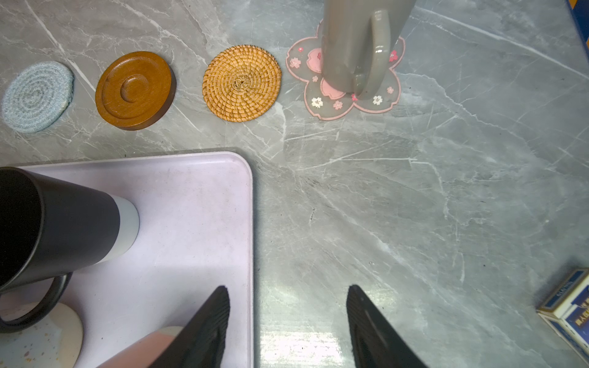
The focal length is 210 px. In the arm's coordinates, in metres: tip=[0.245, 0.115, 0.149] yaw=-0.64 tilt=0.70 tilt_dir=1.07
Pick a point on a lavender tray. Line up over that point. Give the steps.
Lavender tray: pixel (197, 191)
Going straight down, the gripper lands at: (299, 256)
Error right in the image ≈ -0.123 m
Error up in the image ≈ 0.071 m
Image right, in the arm's axes = (cos(yaw), sin(yaw)) = (cos(-0.64), sin(-0.64)) = (0.802, -0.597)
Image up, in the arm's axes = (-sin(yaw), cos(yaw)) = (0.597, 0.802)
Move = error right × image right + error up × image up = -0.123 × (0.802, -0.597) + 0.071 × (0.597, 0.802) = (-0.056, 0.130) m
Target = tip + move = (0.245, 0.115) + (-0.056, 0.130) = (0.189, 0.245) m
Distance to move = √((-0.056)² + 0.130²) = 0.142 m
Lined up to begin with (within 0.02 m)? 0.142 ≥ 0.02, so no
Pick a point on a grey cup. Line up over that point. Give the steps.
Grey cup: pixel (359, 47)
Going straight down, the gripper lands at: (299, 256)
Error right in the image ≈ 0.064 m
Error up in the image ≈ 0.182 m
Image right, in the arm's axes = (cos(yaw), sin(yaw)) = (cos(-0.64), sin(-0.64)) = (0.802, -0.597)
Image up, in the arm's axes = (-sin(yaw), cos(yaw)) = (0.597, 0.802)
Move = error right × image right + error up × image up = 0.064 × (0.802, -0.597) + 0.182 × (0.597, 0.802) = (0.160, 0.108) m
Target = tip + move = (0.245, 0.115) + (0.160, 0.108) = (0.405, 0.223) m
Distance to move = √(0.160² + 0.108²) = 0.193 m
Lined up to begin with (within 0.02 m)? 0.193 ≥ 0.02, so no
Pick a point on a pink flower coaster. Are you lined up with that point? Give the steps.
Pink flower coaster: pixel (376, 105)
Going straight down, the gripper lands at: (299, 256)
Error right in the image ≈ 0.098 m
Error up in the image ≈ 0.168 m
Image right, in the arm's axes = (cos(yaw), sin(yaw)) = (cos(-0.64), sin(-0.64)) = (0.802, -0.597)
Image up, in the arm's axes = (-sin(yaw), cos(yaw)) = (0.597, 0.802)
Move = error right × image right + error up × image up = 0.098 × (0.802, -0.597) + 0.168 × (0.597, 0.802) = (0.179, 0.076) m
Target = tip + move = (0.245, 0.115) + (0.179, 0.076) = (0.424, 0.191) m
Distance to move = √(0.179² + 0.076²) = 0.194 m
Lined up (within 0.02 m)? 0.194 ≥ 0.02, so no
